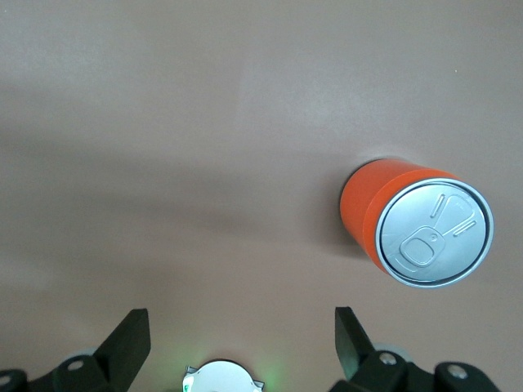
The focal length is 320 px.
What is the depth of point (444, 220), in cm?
44.4
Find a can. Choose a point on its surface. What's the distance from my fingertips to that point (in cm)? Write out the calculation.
Where the fingertips would meet: pixel (242, 312), depth ≈ 16.4 cm
Can: pixel (422, 224), depth ≈ 44.8 cm
Forward = object depth - fingertip depth = 44.8 - 16.4 = 28.4 cm
Right of the fingertips ≈ 23.6 cm
Down from the fingertips ≈ -2.2 cm
Straight-line distance = sqrt(forward^2 + right^2 + down^2) = sqrt(28.4^2 + 23.6^2 + (-2.2)^2) = 37.0 cm
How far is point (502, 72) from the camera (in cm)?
59.0
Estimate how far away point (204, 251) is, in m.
0.689
